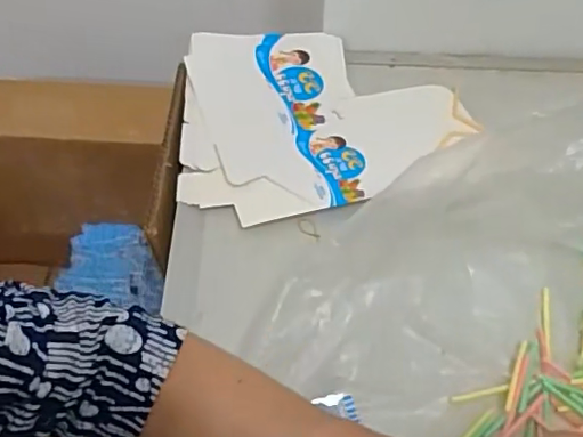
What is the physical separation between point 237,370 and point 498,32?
64.0 centimetres

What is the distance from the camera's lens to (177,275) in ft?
1.714

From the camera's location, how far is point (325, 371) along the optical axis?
0.430 meters

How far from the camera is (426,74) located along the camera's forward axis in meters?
0.723

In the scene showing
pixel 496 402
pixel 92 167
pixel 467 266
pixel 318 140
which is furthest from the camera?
pixel 92 167

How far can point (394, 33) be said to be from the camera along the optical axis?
85.7 cm

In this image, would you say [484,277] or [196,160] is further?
[196,160]

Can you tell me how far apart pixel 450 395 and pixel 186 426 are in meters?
0.198

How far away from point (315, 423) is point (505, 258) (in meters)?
0.261

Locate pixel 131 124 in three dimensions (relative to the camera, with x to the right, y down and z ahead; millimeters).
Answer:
(-196, -115, 795)

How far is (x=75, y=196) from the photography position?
860mm

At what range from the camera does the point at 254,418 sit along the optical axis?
327mm

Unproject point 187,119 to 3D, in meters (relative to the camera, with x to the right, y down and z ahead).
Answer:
(-0.102, -0.097, 0.632)

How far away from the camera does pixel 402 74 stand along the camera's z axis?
73.0 cm

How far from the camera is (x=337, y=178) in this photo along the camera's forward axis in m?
0.575

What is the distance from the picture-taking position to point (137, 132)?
2.573 feet

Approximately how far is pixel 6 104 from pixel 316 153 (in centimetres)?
45.6

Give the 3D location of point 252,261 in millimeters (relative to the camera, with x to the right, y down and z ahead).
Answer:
(-31, 35, 520)

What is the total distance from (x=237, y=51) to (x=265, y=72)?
4.4cm

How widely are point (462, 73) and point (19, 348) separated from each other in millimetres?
583

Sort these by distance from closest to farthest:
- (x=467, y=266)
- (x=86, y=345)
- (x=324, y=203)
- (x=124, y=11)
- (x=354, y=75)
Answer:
1. (x=86, y=345)
2. (x=467, y=266)
3. (x=324, y=203)
4. (x=354, y=75)
5. (x=124, y=11)

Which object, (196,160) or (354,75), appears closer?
(196,160)

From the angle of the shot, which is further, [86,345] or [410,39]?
[410,39]
